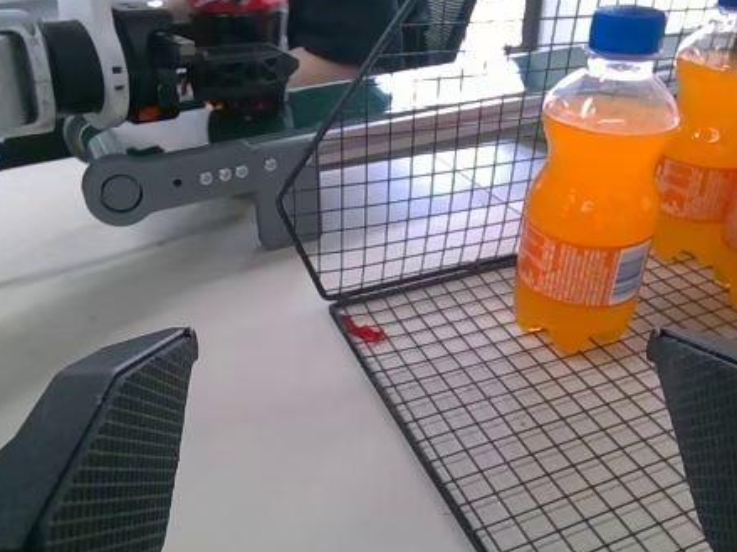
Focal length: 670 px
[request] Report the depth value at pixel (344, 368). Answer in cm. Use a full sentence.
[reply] The distance between the lens and pixel (344, 368) is 33.6 cm.
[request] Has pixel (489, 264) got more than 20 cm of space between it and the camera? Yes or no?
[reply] yes
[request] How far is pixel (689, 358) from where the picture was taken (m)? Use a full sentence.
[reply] Pixel (689, 358) sits 0.089 m from the camera.
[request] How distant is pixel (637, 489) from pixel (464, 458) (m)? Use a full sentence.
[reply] The real-world distance between pixel (464, 458) and pixel (637, 489) is approximately 0.071 m.
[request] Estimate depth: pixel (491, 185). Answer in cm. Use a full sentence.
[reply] Pixel (491, 185) appears at a camera distance of 49.4 cm.
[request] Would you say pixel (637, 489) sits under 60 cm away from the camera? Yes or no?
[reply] yes
